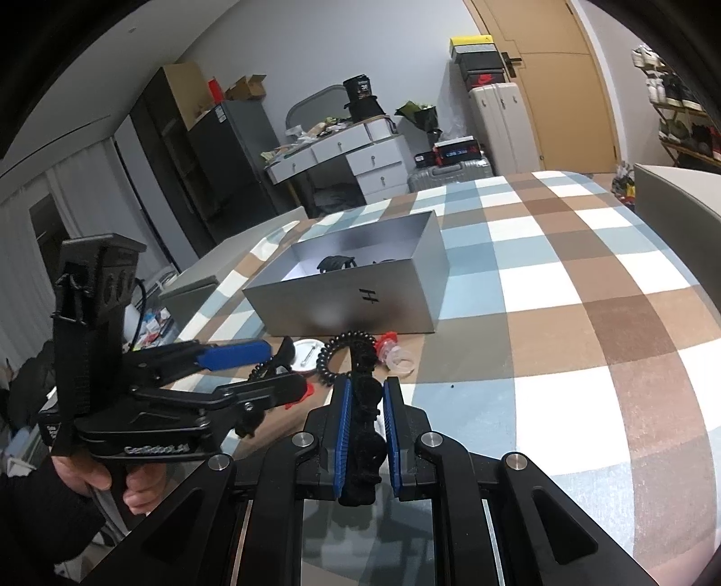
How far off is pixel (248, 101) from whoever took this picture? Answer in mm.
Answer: 1656 mm, roughly.
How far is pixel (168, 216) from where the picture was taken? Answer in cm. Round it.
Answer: Pixel (168, 216) sits about 230 cm away.
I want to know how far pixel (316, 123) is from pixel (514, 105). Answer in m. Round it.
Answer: My estimate is 1.47 m.
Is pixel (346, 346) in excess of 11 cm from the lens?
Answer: yes
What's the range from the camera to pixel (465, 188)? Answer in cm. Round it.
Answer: Looks like 49 cm.
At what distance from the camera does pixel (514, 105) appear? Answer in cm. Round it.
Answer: 106 cm from the camera.
